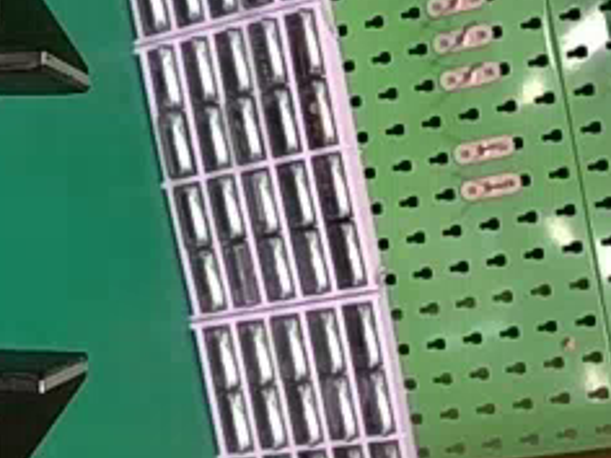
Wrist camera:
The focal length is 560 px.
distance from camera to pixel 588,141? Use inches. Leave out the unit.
28.0
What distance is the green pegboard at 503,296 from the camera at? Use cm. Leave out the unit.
75.2
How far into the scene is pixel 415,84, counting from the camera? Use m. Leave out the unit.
0.751
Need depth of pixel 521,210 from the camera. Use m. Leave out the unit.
0.734
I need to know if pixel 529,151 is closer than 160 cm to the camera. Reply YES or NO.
YES
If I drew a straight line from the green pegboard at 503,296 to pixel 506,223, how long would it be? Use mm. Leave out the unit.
99
